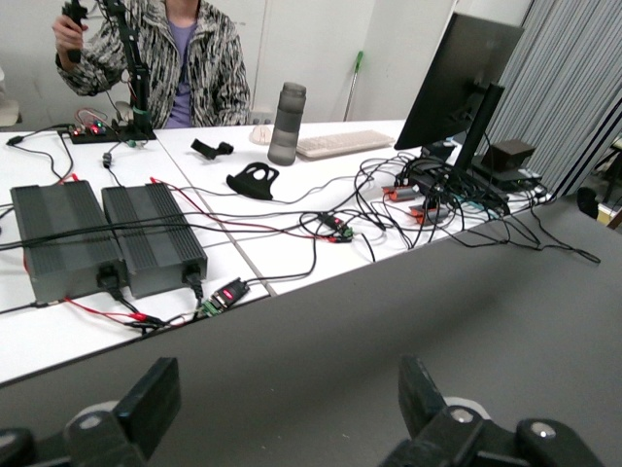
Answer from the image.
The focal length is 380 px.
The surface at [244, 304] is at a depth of 2.1 ft.
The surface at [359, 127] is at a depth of 4.9 ft.
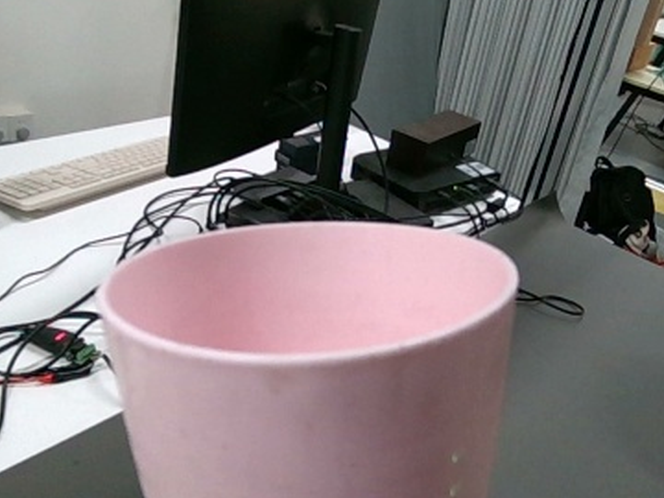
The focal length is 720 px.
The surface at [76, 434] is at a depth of 2.4 ft.
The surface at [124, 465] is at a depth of 2.3 ft.
